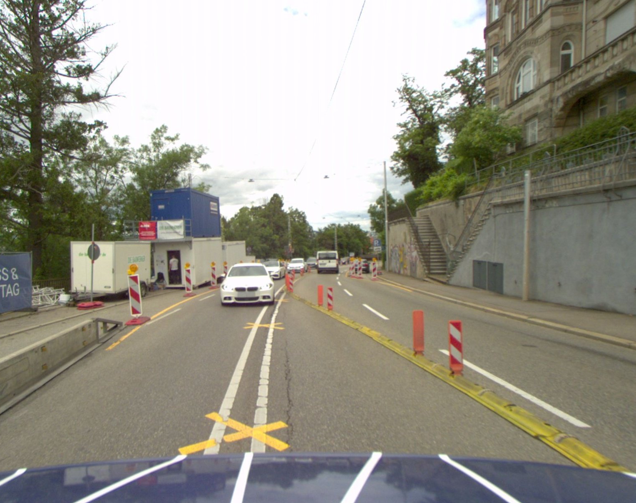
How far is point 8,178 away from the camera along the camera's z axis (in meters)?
12.7

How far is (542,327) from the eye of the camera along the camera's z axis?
365 inches

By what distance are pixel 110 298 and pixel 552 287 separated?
1620 cm

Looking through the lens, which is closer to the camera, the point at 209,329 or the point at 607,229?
the point at 209,329

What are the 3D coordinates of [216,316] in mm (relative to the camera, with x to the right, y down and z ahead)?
(-3106, 1952, 10898)

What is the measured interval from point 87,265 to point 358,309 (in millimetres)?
10418

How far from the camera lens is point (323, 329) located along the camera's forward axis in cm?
896

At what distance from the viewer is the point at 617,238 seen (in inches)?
385

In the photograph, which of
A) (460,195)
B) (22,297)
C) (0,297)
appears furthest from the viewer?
(460,195)

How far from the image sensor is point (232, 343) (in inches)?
294

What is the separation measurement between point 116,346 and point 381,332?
568 centimetres

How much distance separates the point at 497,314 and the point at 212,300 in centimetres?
996

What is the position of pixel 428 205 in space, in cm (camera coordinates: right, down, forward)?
(734, -316, 2845)

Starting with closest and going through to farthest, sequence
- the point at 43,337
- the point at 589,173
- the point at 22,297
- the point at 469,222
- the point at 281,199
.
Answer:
the point at 43,337
the point at 22,297
the point at 589,173
the point at 469,222
the point at 281,199

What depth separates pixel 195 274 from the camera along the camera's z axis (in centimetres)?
2047

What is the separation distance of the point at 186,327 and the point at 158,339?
1428mm

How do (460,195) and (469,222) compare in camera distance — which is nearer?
(469,222)

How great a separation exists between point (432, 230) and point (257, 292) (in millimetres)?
16555

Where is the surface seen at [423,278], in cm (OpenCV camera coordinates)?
(590, 162, 2395)

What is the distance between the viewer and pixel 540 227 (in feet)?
40.4

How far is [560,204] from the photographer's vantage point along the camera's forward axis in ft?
37.3

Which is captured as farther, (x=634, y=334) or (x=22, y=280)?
(x=22, y=280)

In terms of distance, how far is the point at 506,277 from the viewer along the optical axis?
1417 cm
